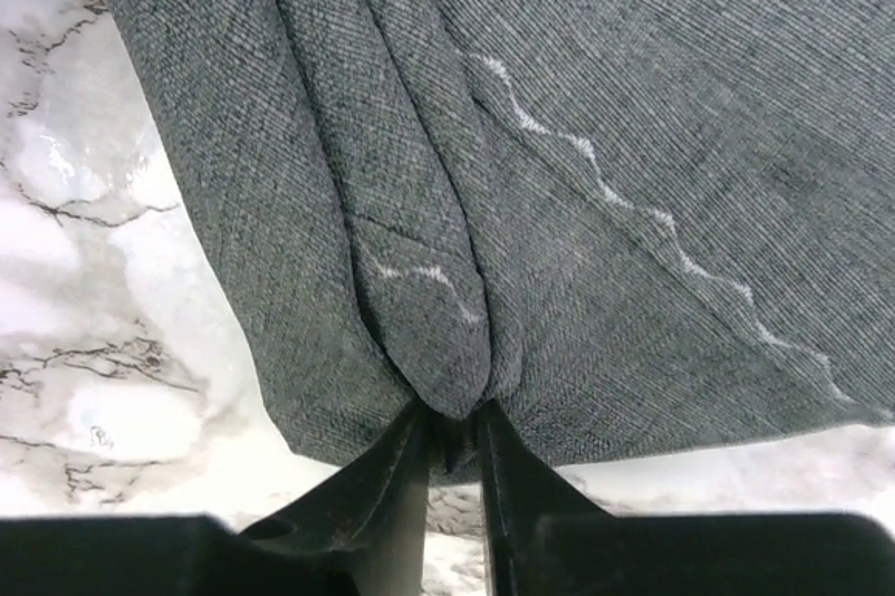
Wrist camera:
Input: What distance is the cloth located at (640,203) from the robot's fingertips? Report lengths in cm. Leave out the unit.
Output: 6.6
